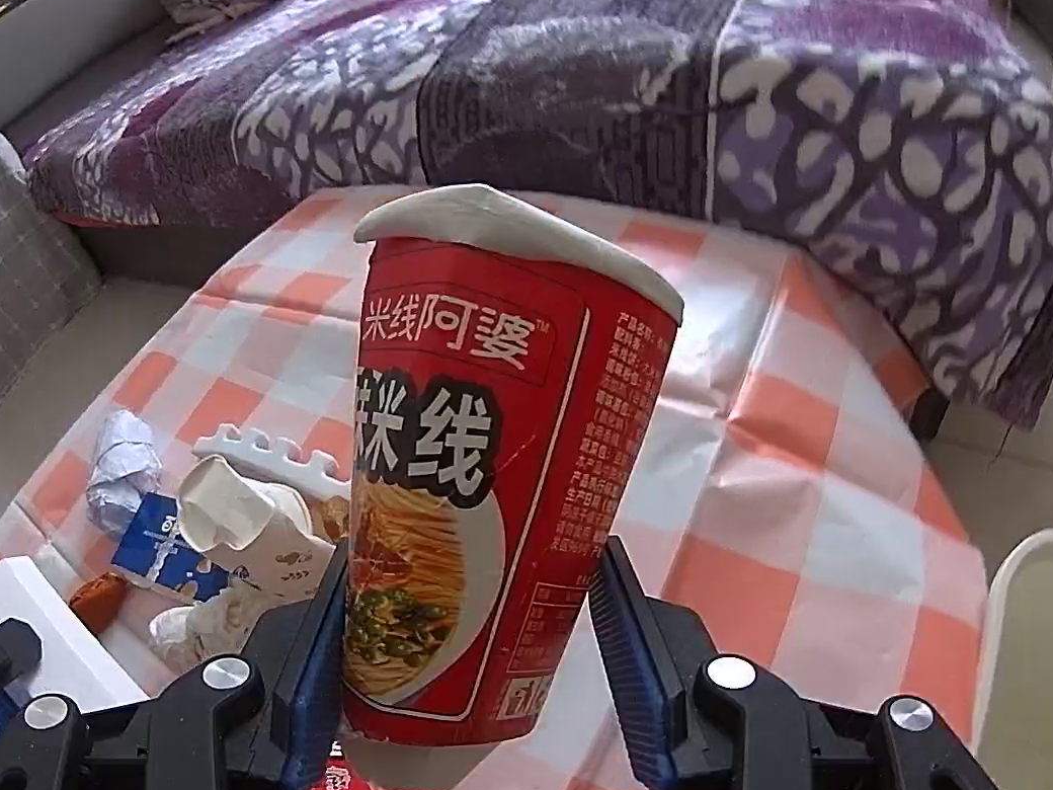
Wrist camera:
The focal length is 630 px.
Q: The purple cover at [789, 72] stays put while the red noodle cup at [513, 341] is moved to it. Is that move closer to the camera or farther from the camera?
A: farther
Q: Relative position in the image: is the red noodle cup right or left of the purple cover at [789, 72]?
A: left
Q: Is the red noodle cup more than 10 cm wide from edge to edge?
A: no
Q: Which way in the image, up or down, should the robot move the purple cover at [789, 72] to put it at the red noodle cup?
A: down
